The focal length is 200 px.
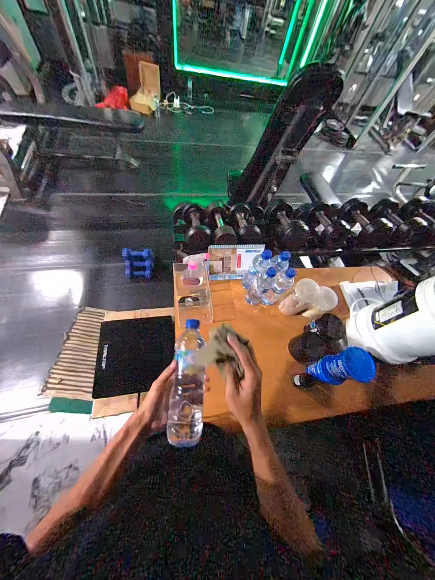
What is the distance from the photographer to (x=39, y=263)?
1.800 meters

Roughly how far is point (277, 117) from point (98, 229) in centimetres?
179.3

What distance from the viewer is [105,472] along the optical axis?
327 mm

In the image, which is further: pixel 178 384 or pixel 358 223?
pixel 358 223

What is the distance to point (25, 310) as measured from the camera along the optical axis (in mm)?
1607

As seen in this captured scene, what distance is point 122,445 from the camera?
0.346 metres

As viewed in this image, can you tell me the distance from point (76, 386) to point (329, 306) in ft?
5.233

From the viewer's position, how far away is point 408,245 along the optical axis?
3.629ft

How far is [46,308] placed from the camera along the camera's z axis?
1.635 m

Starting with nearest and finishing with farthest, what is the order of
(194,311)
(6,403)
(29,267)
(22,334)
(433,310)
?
(433,310) < (194,311) < (6,403) < (22,334) < (29,267)

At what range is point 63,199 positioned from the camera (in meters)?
1.867

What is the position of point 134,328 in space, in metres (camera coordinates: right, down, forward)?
(-0.327, 0.152, 0.775)

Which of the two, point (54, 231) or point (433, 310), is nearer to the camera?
point (433, 310)

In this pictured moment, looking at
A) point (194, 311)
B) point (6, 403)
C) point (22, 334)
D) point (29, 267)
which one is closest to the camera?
point (194, 311)

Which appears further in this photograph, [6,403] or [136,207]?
[136,207]

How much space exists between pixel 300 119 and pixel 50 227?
94.56 inches

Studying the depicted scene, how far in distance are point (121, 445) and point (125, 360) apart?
42.5 cm

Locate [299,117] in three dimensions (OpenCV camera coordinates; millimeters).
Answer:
(403, -845, 968)

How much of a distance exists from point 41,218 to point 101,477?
2.524 m

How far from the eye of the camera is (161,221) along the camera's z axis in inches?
76.13

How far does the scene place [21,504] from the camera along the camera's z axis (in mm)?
1054

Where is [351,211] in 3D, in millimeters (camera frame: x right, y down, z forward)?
(749, -438, 1103)

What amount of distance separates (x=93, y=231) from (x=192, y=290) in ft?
5.603
